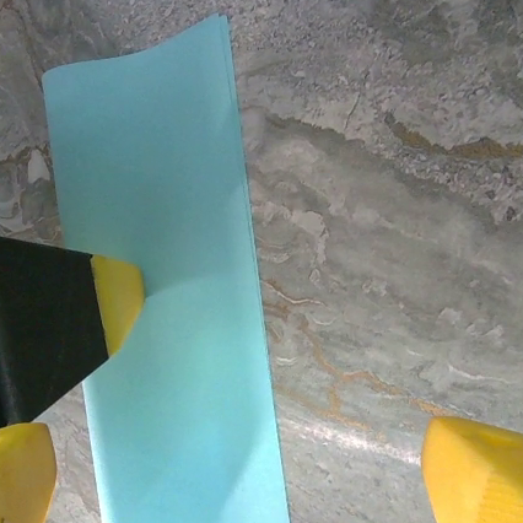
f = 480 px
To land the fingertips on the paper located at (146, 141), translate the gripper 37 millimeters left, 32 millimeters up and 132 millimeters forward.
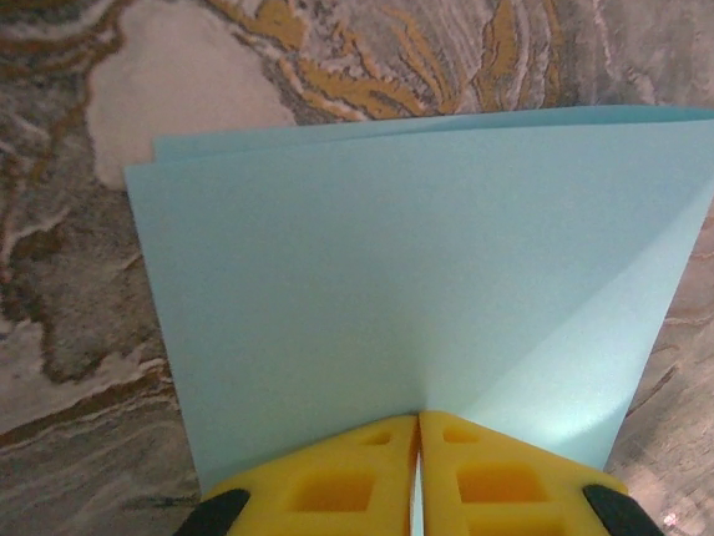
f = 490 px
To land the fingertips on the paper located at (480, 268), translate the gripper 11 millimeters right, 35 millimeters up and 3 millimeters forward.
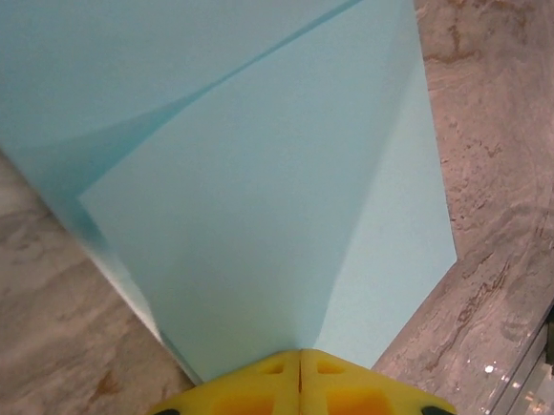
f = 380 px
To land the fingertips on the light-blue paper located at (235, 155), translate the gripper 12 millimeters left, 54 millimeters up and 2 millimeters forward.
